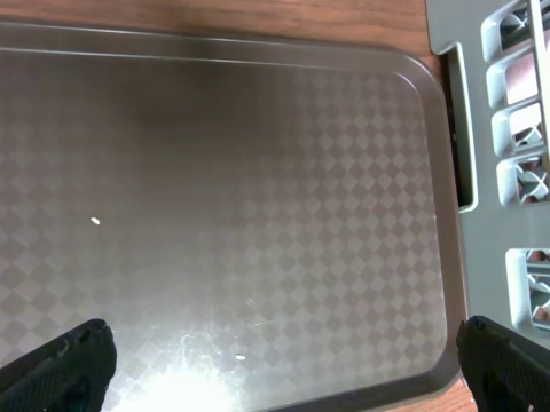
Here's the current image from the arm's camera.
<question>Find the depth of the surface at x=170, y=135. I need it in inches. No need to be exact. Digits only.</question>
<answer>11</answer>
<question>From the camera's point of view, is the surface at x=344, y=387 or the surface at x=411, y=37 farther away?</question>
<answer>surface at x=411, y=37</answer>
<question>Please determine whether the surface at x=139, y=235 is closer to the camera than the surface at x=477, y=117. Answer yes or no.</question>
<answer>yes</answer>
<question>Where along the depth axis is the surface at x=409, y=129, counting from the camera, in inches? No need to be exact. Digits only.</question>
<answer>13</answer>
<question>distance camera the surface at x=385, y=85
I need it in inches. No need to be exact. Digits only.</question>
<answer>13</answer>
